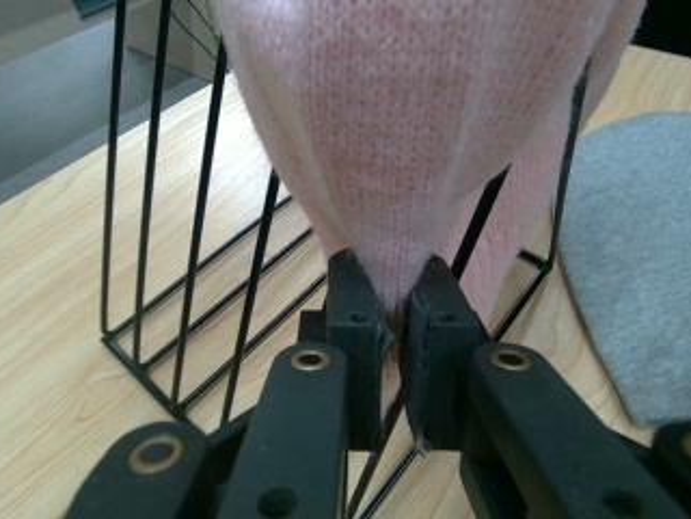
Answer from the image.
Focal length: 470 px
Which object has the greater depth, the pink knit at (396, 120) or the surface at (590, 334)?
the surface at (590, 334)

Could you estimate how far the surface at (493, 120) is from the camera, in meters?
0.079 meters

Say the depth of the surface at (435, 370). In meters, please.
0.080 meters

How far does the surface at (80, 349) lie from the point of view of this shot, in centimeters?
24.1 centimeters

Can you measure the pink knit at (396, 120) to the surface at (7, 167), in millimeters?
1577 millimeters

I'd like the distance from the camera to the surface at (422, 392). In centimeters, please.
8.1 centimeters

